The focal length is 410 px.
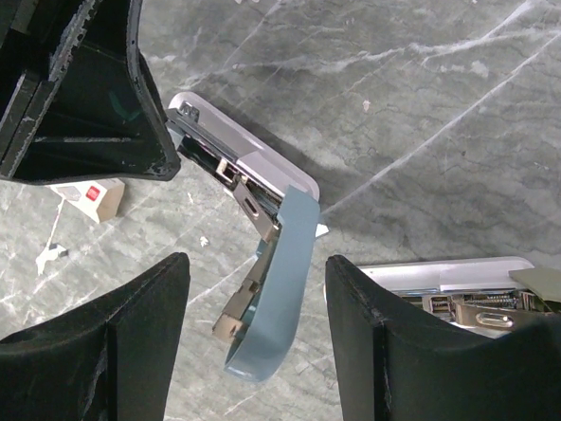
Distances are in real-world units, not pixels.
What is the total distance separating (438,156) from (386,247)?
5.5 cm

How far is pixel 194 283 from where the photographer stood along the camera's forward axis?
0.910ft

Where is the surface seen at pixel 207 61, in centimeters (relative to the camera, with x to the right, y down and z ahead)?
(-4.4, -8.9, 24.3)

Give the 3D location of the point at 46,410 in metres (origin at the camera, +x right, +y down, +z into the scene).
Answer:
(-0.033, 0.028, 0.056)

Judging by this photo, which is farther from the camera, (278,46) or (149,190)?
(149,190)

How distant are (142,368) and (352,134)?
0.163 m

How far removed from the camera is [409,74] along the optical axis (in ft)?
0.671

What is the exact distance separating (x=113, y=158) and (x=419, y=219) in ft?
0.502

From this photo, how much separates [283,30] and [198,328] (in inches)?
7.81

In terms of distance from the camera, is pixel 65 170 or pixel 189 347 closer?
pixel 65 170

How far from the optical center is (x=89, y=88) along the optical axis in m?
0.146

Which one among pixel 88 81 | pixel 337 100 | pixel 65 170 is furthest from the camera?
pixel 337 100

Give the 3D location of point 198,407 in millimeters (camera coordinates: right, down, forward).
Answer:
(-60, 144, 298)

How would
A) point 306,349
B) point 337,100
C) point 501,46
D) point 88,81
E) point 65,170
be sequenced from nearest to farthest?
point 88,81 < point 65,170 < point 501,46 < point 337,100 < point 306,349

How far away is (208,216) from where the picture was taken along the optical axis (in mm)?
263

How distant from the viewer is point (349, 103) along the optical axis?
21.8cm

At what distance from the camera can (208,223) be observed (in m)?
0.264

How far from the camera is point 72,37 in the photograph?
0.116 metres

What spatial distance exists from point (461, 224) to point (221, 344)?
0.172 m

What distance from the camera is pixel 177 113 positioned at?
0.786 feet

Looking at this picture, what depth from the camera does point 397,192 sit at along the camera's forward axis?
21.8cm

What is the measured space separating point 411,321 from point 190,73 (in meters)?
0.212

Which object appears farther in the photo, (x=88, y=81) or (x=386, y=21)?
(x=386, y=21)
